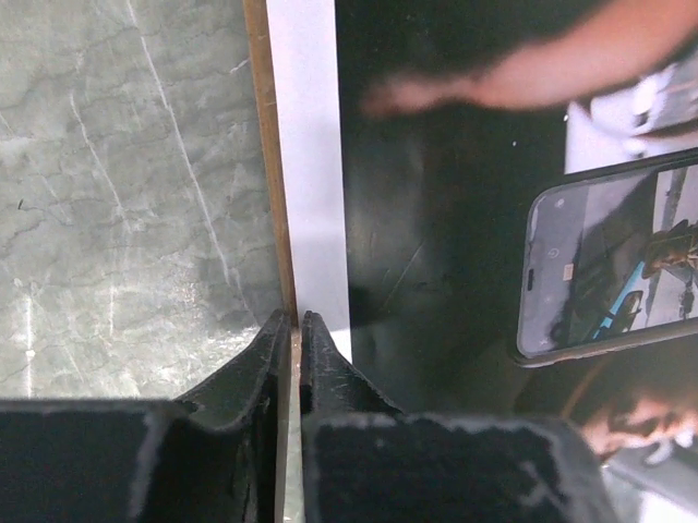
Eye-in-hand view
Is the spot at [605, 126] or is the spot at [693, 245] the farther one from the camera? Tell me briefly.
Probably the spot at [693, 245].
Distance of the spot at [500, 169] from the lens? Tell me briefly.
About 5.6 inches.
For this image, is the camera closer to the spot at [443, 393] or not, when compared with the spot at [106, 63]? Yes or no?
no
